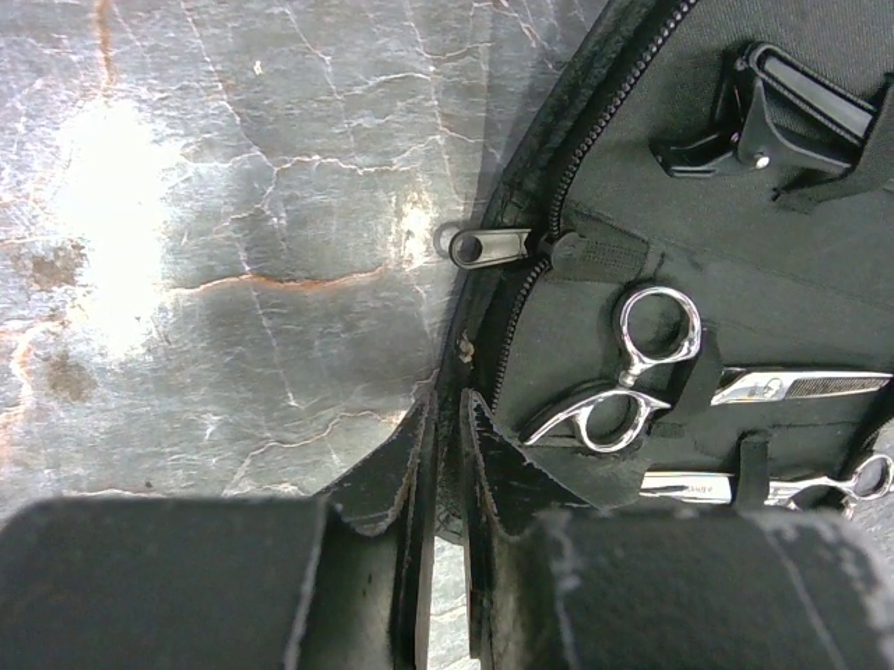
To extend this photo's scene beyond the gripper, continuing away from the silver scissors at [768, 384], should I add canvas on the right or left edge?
left

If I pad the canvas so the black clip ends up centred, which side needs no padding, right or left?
left

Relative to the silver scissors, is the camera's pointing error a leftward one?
yes

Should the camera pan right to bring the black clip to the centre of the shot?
yes

